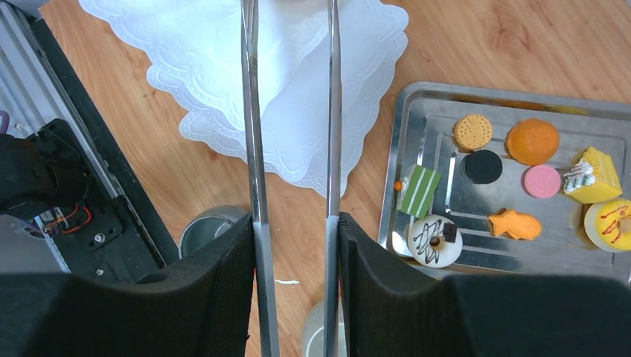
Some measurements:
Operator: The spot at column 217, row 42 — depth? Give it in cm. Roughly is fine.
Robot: 20
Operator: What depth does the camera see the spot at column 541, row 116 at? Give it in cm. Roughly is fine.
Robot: 43
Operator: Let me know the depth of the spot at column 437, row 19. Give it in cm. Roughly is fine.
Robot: 44
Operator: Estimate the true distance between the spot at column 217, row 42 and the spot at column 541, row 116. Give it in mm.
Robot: 433
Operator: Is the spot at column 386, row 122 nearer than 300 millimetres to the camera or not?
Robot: no
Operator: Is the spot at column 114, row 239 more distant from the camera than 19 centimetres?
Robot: yes
